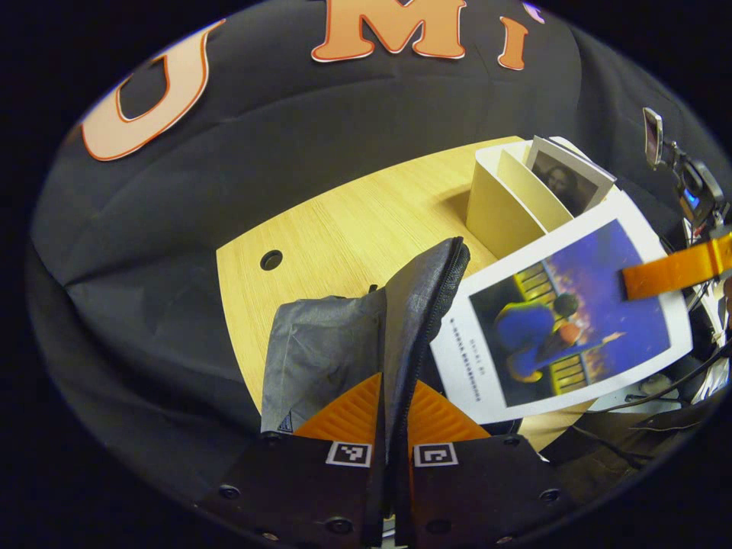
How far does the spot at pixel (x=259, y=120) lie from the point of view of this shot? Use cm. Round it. roughly 33 cm
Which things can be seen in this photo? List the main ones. Table, dark pouch, printed picture, file holder, cut-out letters, grippers, black cloth
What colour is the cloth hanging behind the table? Black or dark grey
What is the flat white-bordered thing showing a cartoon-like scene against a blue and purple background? It is a printed picture, like a poster or card.
